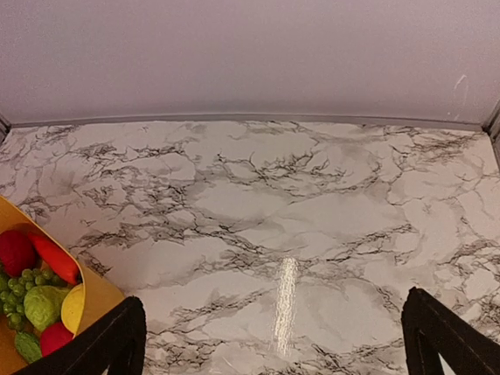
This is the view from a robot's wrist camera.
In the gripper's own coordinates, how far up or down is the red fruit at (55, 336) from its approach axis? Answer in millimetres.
The gripper should go 220 mm down.
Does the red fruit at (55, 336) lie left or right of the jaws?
Going by the photo, left.
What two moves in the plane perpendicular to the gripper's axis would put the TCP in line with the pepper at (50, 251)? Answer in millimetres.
Move the gripper 332 mm left and 190 mm down.
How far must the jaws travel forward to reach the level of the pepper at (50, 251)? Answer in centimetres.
I'd say 21 cm.
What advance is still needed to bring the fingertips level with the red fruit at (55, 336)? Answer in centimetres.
That'd be 8 cm.
